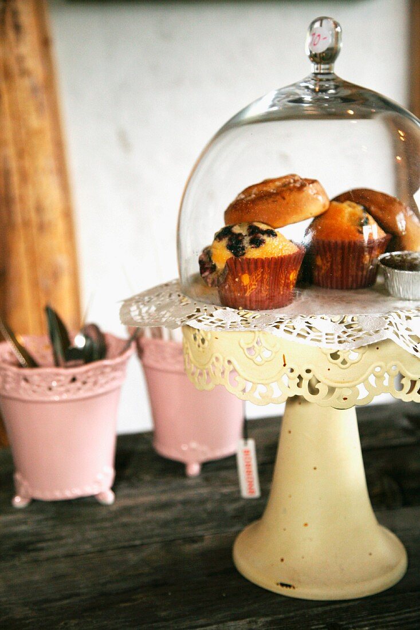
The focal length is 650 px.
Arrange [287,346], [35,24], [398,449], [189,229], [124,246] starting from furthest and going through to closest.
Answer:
[124,246], [35,24], [398,449], [189,229], [287,346]

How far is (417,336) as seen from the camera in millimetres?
613

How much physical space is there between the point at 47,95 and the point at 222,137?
0.80m

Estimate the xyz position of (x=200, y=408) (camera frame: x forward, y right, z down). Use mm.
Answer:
(948, -14, 137)

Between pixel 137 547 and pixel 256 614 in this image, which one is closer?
pixel 256 614

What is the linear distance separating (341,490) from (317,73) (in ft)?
1.57

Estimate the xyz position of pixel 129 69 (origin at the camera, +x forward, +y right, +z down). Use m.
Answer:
(1.48, -0.19, -0.57)

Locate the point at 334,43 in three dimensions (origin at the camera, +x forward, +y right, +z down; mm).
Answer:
(703, 136, -295)

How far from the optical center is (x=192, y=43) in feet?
4.89

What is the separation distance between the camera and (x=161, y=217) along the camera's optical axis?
1599 mm

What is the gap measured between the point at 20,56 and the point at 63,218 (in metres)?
0.35

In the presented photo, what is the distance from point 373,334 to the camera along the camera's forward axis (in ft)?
1.91

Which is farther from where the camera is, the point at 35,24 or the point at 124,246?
the point at 124,246

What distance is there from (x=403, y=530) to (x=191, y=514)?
277mm

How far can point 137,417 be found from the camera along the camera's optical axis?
1.71 metres

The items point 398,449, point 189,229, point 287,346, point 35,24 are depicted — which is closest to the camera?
point 287,346

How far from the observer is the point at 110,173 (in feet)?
5.08

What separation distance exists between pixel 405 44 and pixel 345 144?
1045 mm

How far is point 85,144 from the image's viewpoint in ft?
4.99

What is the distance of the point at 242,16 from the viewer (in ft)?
4.88

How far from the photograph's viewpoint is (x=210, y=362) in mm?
672

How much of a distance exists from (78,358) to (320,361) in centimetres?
42
